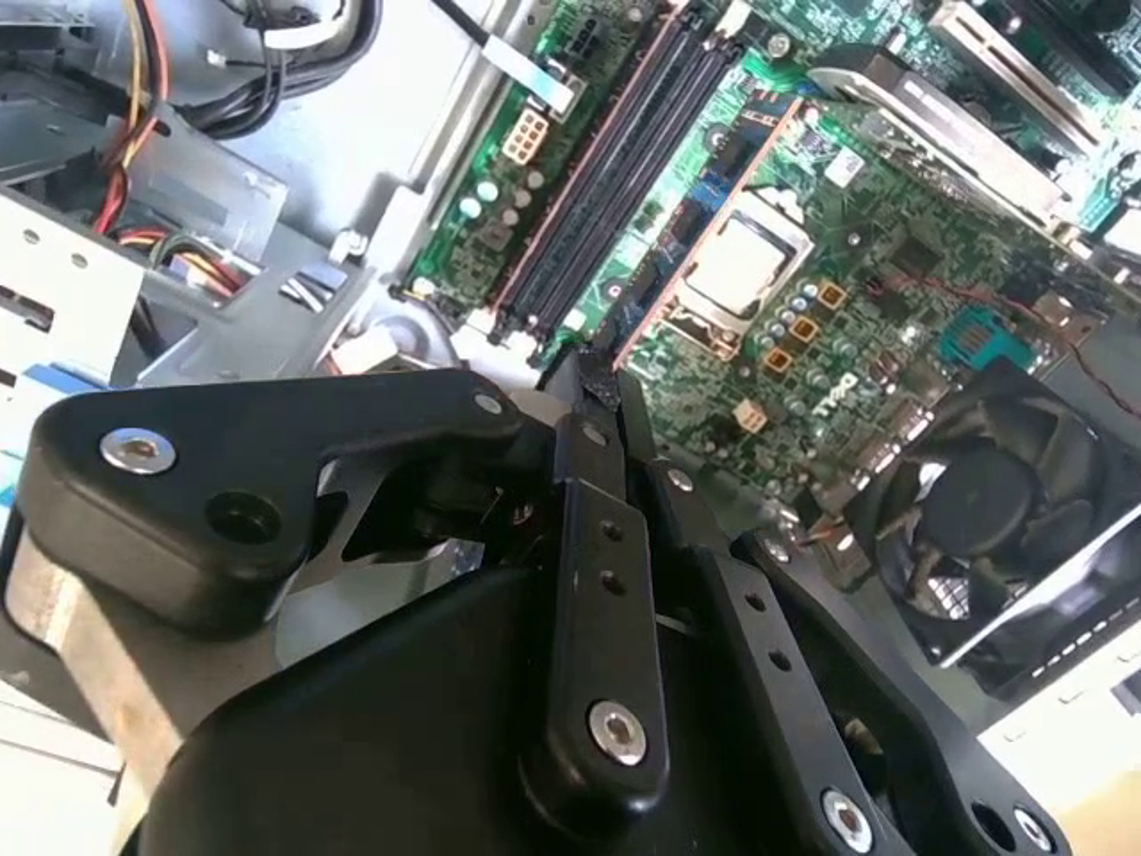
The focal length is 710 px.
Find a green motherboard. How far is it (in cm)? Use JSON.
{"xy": [797, 393], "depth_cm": 34.4}
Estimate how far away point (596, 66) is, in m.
0.269
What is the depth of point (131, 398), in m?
0.075
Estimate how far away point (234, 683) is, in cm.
6.5
